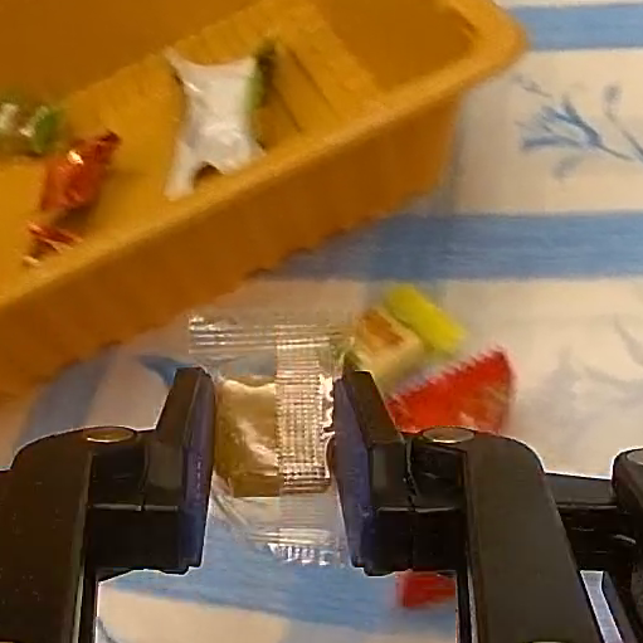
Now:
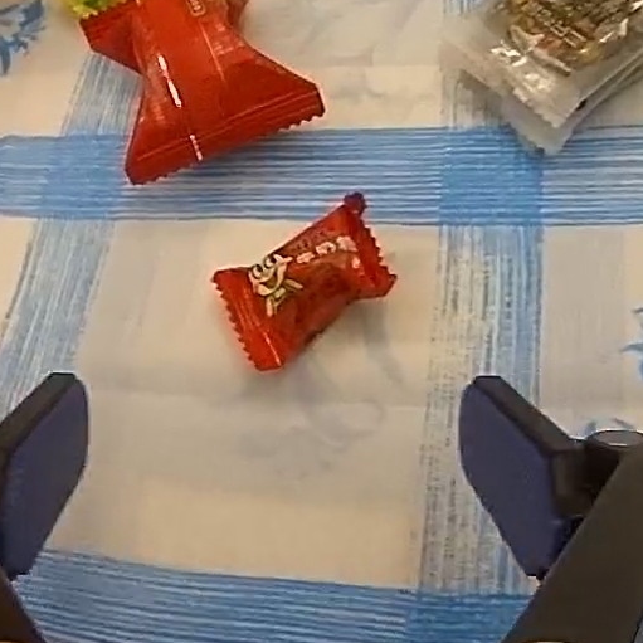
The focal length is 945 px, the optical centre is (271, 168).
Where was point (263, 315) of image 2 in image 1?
out of view
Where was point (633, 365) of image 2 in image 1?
out of view
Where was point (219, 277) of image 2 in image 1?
out of view
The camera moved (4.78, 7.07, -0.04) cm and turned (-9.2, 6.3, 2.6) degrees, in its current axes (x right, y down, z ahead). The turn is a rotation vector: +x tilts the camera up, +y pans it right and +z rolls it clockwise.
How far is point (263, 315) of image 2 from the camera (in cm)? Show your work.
Same point in image 1: out of view, so can't triangulate
Depth by eye ≈ 20.5 cm
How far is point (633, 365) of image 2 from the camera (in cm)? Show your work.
Same point in image 1: out of view, so can't triangulate
Depth by eye ≈ 19.1 cm
